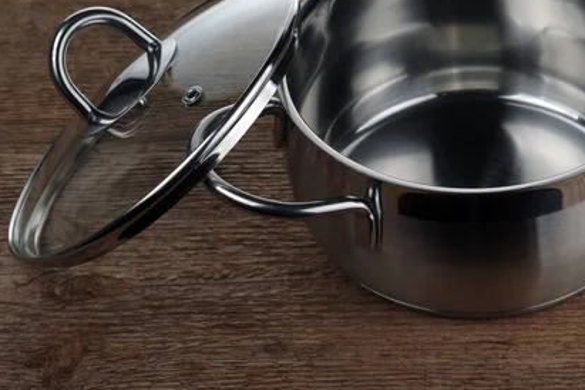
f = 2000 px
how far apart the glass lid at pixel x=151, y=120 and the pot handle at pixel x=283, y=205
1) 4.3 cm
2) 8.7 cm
2
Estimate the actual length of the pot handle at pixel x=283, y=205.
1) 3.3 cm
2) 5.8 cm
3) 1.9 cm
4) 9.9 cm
4
